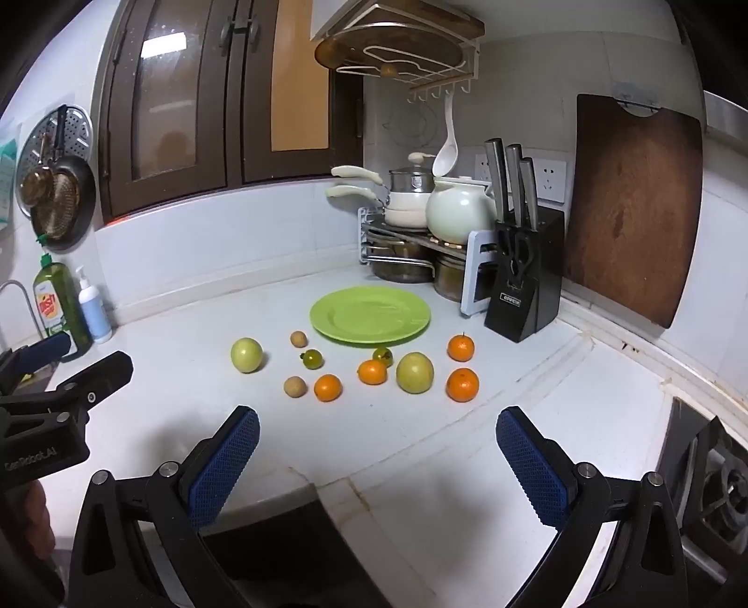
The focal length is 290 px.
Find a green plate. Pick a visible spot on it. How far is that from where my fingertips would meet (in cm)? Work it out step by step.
Where the fingertips would meet: at (380, 401), depth ≈ 12.9 cm
Green plate: at (359, 315), depth ≈ 54.8 cm
Forward = object depth - fingertip depth = 54.8 - 12.9 = 41.9 cm
Right of the fingertips ≈ -3.6 cm
Down from the fingertips ≈ -4.9 cm
Distance = √(forward² + right² + down²) = √(41.9² + (-3.6)² + (-4.9)²) = 42.3 cm
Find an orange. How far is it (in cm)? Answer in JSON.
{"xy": [463, 383], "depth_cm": 33.7}
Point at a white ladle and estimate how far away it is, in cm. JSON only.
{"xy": [445, 161], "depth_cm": 57.6}
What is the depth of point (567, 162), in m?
0.425
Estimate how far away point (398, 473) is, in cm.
26.0
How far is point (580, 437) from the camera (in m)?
0.274
